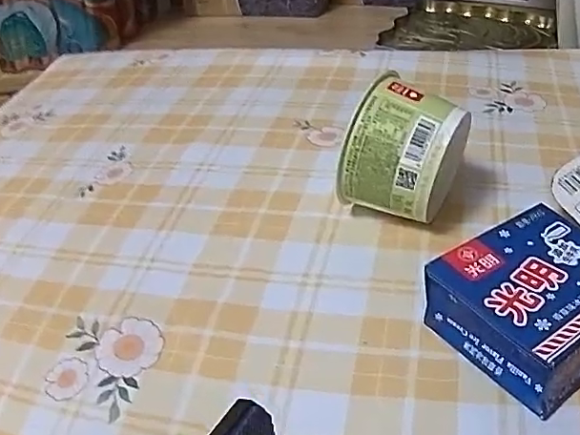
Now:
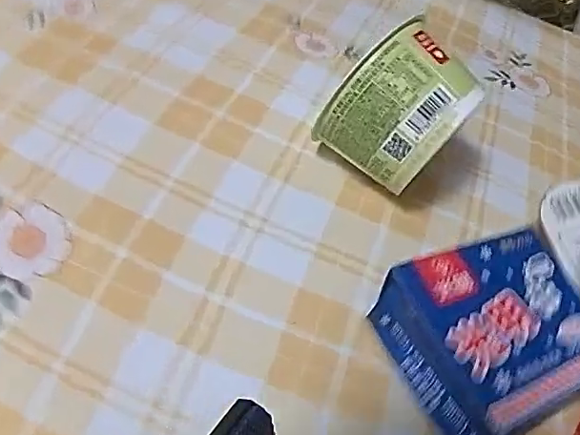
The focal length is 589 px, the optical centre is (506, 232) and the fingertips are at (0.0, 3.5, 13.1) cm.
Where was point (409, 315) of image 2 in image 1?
[453, 304]
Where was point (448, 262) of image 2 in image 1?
[472, 250]
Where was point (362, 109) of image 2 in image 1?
[367, 159]
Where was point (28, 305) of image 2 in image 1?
[138, 392]
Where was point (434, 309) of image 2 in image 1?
[468, 288]
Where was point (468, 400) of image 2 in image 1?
[521, 354]
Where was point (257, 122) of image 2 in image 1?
[295, 207]
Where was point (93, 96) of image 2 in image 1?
[153, 231]
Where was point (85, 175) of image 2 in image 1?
[164, 287]
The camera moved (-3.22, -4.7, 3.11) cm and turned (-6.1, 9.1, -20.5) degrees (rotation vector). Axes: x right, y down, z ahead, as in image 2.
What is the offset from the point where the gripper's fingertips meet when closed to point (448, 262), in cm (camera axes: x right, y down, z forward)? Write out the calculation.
In image 1: (472, 250)
Lens distortion: small
Without the rotation = (472, 250) rotated by (6.1, -9.1, 20.5) degrees = (385, 158)
Shift in y = 158 - 262 = -104 px
Pixels from centre = 158 - 232 = -74 px
Depth = (focal length * move down - pixels from centre * move ahead) / shift = (589 * (-4.7) - (-74) * 3.11) / (-104) = (-2768.3 - (-230.14)) / (-104) = -2538.16 / (-104) = 24.4 cm
Right of the camera = (x - centre x) * depth / focal length = (448 - 506) * 24.4 / 589 = -2.4 cm
Down from the camera = (y - centre y) * depth / focal length = (262 - 232) * 24.4 / 589 = 1.2 cm
From the fingertips = (right, down, depth) - fingertips = (-2.4, 1.2, 24.4) - (0.0, 3.5, 13.1) = (-2.4, -2.3, 11.3) cm
Would the fingertips close on that exact spot? no
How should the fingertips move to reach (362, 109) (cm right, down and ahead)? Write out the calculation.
In image 1: (367, 159)
Lens distortion: small
Without the rotation = (367, 159) rotated by (6.1, -9.1, 20.5) degrees = (310, 25)
Shift in y = 25 - 109 = -84 px
Pixels from centre = 25 - 232 = -207 px
Depth = (focal length * move down - pixels from centre * move ahead) / shift = (589 * (-4.7) - (-207) * 3.11) / (-84) = (-2768.3 - (-643.77)) / (-84) = -2124.53 / (-84) = 25.3 cm
Right of the camera ~ -6.4 cm
Down from the camera ~ -5.5 cm
From the fingertips = (right, down, depth) - fingertips = (-6.4, -5.5, 25.3) - (0.0, 3.5, 13.1) = (-6.4, -9.0, 12.2) cm
Would the fingertips close on that exact spot? no
